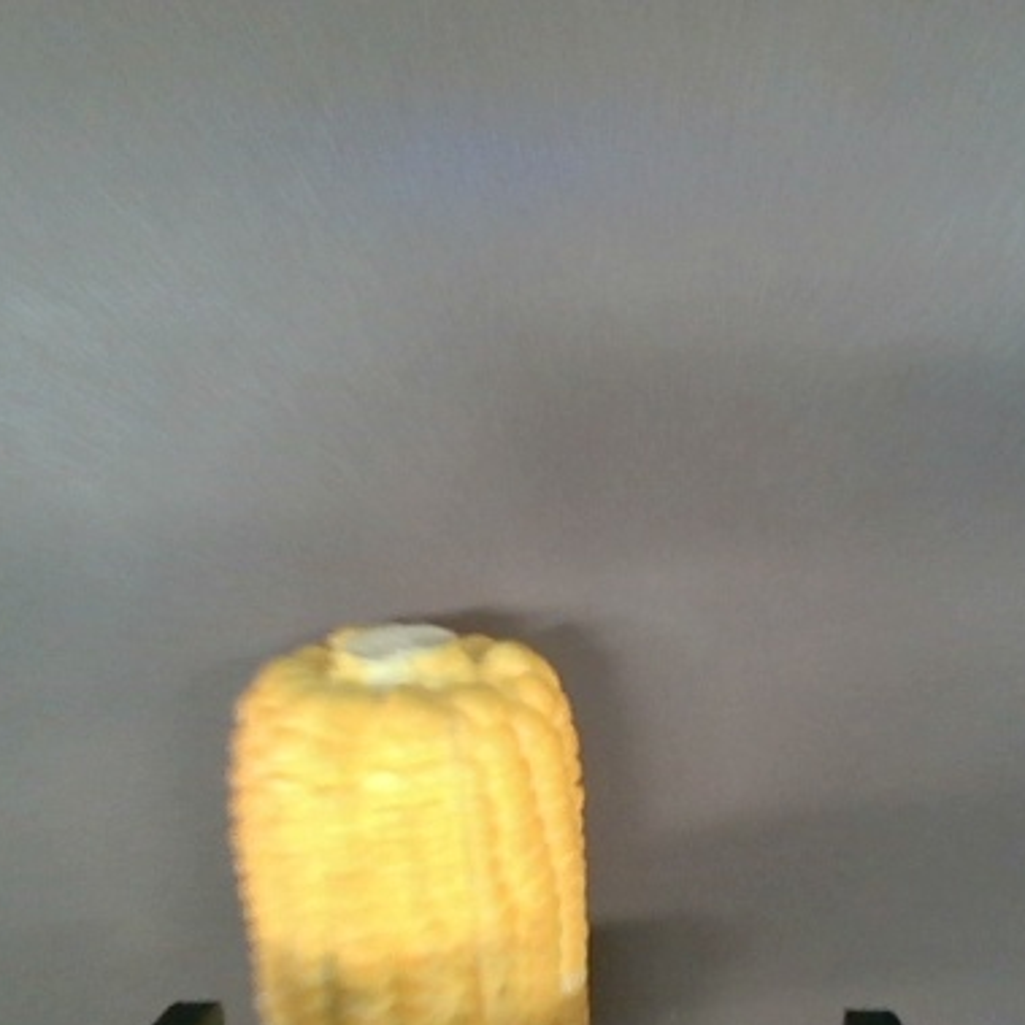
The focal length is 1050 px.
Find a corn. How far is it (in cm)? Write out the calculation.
Location: (404, 755)
Endpoints: (254, 970), (584, 957)
Size in the image = sqrt((584 - 254)**2 + (970 - 957)**2) = 330 px
Actual size ~ 4.8 cm
Depth = focal length * actual size / size in the image = 1050 * 4.8 / 330 = 15.3 cm
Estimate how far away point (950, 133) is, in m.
0.159
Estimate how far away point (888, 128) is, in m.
0.159
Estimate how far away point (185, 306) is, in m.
0.163
